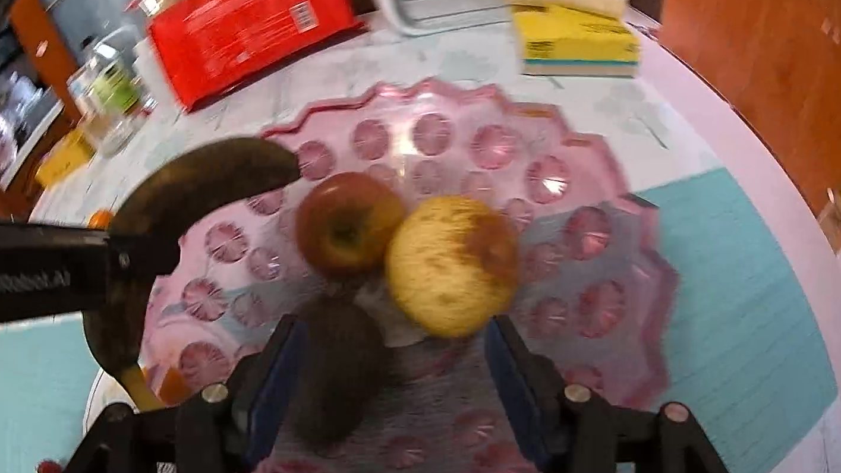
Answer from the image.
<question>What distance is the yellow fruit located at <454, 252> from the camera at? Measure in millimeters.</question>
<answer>158 millimeters, roughly.</answer>
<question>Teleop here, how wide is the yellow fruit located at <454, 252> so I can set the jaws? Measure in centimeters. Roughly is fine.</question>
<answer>Approximately 6 centimeters.</answer>
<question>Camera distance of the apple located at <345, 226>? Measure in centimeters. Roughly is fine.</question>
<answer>Somewhere near 19 centimeters.</answer>
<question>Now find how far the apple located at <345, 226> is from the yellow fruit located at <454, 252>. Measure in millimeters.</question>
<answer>Somewhere around 64 millimeters.</answer>
